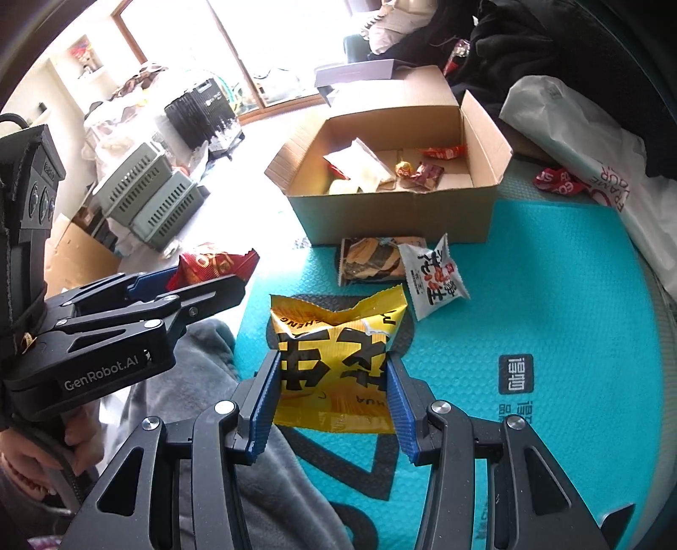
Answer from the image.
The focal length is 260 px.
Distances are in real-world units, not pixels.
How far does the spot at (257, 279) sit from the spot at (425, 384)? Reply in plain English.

Approximately 0.30m.

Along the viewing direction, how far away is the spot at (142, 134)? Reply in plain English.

It's 1.10m away.

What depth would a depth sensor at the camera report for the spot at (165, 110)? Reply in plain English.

About 1.17m from the camera.

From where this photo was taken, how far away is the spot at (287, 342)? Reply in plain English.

Approximately 0.11m.

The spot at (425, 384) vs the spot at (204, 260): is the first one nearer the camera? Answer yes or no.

Yes.

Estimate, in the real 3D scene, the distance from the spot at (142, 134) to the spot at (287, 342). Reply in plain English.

1.85m or so.

